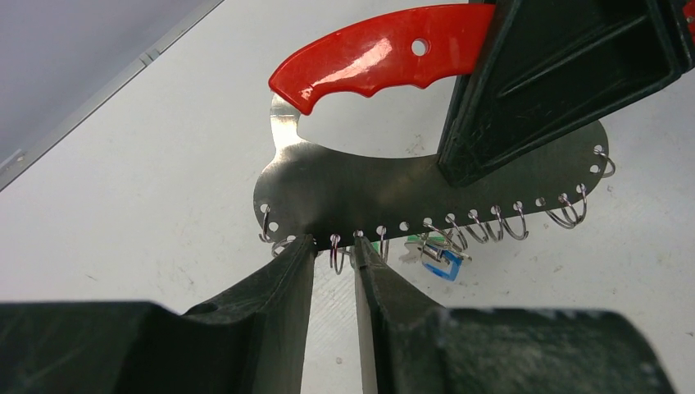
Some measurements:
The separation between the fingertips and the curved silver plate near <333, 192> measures 2.1 cm.
